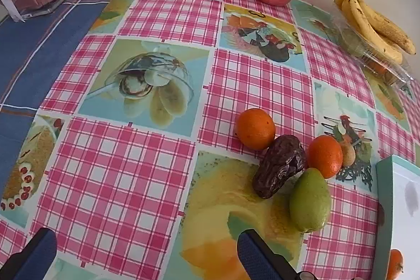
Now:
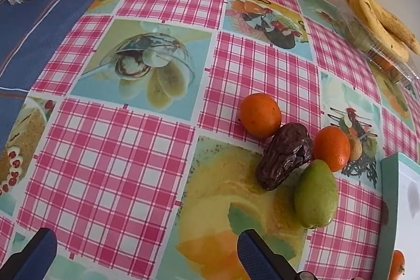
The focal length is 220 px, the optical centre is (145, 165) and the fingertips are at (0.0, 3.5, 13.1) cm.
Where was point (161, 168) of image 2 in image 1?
[165, 182]
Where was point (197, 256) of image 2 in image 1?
[200, 262]
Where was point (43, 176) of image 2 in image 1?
[54, 191]
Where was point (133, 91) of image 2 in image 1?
[137, 109]
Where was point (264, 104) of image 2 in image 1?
[259, 119]
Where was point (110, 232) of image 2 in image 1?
[119, 241]
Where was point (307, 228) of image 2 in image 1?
[303, 232]
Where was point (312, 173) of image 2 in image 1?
[305, 181]
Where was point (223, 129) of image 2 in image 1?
[221, 144]
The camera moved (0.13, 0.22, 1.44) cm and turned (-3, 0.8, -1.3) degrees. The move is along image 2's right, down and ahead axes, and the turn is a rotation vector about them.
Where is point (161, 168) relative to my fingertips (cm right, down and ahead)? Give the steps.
Match in image 1: (165, 182)
Lens distortion: small
Without the rotation = (165, 182) rotated by (3, -0.8, 1.3) degrees = (162, 171)
Disparity in y = 171 − 168 = 3 px, too small to triangulate
Estimated depth ≈ 16.5 cm
Right of the camera = (x − centre x) × depth ÷ focal length = (161 − 145) × 16.5 ÷ 220 = 1.2 cm
Down from the camera = (y − centre y) × depth ÷ focal length = (168 − 165) × 16.5 ÷ 220 = 0.2 cm
From the fingertips = (right, down, depth) − fingertips = (1.2, 0.2, 16.5) − (0.0, 3.5, 13.1) = (1.2, -3.3, 3.4) cm
Would the fingertips close on that exact spot? no
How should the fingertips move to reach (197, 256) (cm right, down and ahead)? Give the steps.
Match in image 1: (200, 262)
Lens distortion: too large to triangulate
Estimated depth ≈ 14.5 cm
Right of the camera ≈ 3.8 cm
Down from the camera ≈ 6.5 cm
From the fingertips = (right, down, depth) − fingertips = (3.8, 6.5, 14.5) − (0.0, 3.5, 13.1) = (3.8, 3.0, 1.4) cm
Would the fingertips close on that exact spot? no
